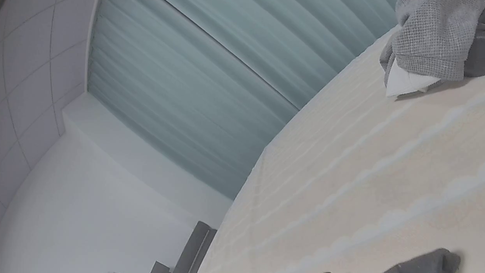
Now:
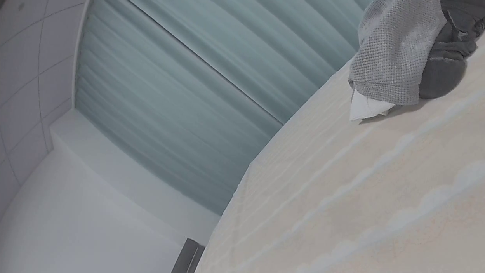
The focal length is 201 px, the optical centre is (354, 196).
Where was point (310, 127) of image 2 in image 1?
[334, 108]
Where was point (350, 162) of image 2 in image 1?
[390, 135]
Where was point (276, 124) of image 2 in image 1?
[292, 109]
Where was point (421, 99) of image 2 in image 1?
[466, 77]
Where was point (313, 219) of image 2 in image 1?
[351, 192]
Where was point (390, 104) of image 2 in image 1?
[434, 79]
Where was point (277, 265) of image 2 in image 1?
[308, 240]
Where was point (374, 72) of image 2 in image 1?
[421, 44]
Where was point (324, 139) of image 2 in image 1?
[354, 117]
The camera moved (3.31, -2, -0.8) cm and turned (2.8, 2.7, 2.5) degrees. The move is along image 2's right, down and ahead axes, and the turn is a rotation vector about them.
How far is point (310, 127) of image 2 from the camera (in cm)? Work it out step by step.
Same point in image 1: (334, 108)
Lens distortion: too large to triangulate
Depth by eye ≈ 54.5 cm
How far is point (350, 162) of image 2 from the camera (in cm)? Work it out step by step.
Same point in image 1: (390, 135)
Lens distortion: small
Corrected for the turn = (390, 135) rotated by (-2.8, -2.7, -2.5) degrees = (377, 145)
Disparity in x = 377 - 350 = 27 px
Pixels from centre = 377 - 354 = 23 px
Depth = (focal length · move right - pixels from centre · move ahead) / disparity = (201 · 3.31 - 23 · (-0.8)) / 27 = (665.31 - (-18.4)) / 27 = 683.71 / 27 = 25.3 cm
